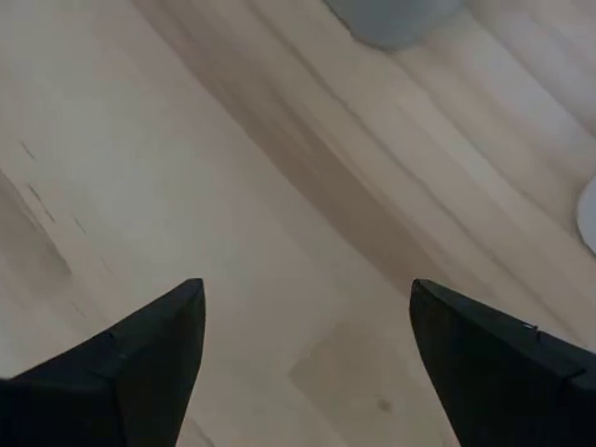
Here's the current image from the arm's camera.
Which gripper-frame move puts the fingers right at the grey bin at (385, 22)? A rough figure will do. 5cm to the right, 8cm up, 16cm forward.
